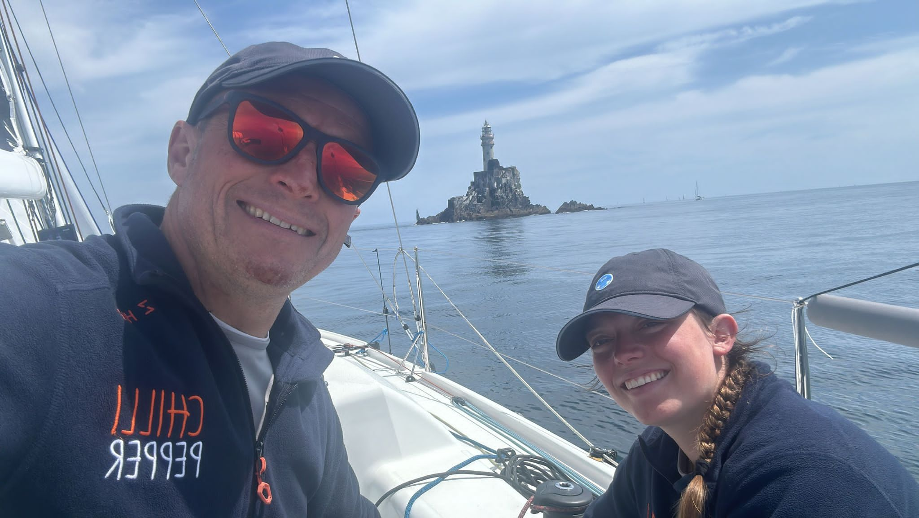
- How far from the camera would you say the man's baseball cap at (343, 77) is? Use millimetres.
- roughly 593 millimetres
